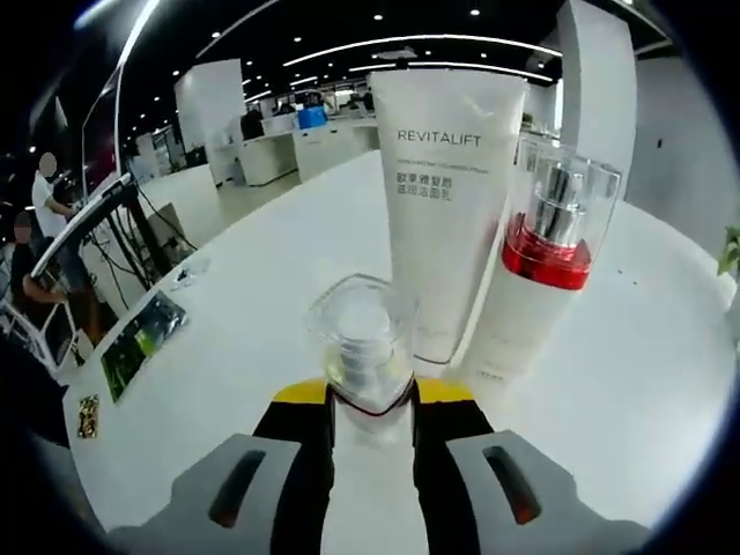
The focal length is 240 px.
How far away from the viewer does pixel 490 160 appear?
70 mm

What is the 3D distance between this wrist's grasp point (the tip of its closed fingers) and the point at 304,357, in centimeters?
9.3

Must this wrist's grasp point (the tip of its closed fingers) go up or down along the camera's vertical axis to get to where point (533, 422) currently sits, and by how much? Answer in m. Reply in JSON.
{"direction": "down", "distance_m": 0.053}

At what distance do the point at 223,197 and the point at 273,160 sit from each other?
94.0 centimetres

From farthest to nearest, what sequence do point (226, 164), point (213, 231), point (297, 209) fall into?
point (226, 164) > point (213, 231) > point (297, 209)

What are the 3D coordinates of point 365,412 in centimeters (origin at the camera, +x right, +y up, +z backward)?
(-0.3, -5.9, -9.1)

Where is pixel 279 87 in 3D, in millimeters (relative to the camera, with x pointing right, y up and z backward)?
(-2054, 4117, -3959)

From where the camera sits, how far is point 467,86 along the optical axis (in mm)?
61

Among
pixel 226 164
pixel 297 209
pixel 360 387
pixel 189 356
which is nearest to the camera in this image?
pixel 360 387

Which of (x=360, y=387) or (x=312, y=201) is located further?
(x=312, y=201)

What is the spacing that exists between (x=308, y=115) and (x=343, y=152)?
2.296 ft

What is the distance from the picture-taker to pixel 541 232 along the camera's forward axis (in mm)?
72

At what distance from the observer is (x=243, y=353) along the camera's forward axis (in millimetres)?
193

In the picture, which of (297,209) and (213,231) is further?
(213,231)

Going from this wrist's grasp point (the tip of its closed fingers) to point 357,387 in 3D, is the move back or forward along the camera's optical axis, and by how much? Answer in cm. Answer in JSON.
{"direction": "back", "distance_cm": 4.0}

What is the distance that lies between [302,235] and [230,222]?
240.6 cm

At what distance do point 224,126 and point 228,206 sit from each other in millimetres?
1738

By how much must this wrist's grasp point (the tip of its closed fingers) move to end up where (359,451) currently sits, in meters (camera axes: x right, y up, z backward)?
(-0.020, -0.060, 0.000)

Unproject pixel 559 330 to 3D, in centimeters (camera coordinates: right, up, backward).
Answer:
(18.2, -5.5, -18.3)

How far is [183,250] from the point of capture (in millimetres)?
1502

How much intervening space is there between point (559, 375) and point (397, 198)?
19.4 centimetres

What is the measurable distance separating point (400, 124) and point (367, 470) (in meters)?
0.185

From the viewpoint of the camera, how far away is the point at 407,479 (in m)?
0.110

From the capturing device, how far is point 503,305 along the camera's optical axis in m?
0.089

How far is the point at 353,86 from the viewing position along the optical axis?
4.152 m

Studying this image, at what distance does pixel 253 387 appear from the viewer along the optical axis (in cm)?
16.6
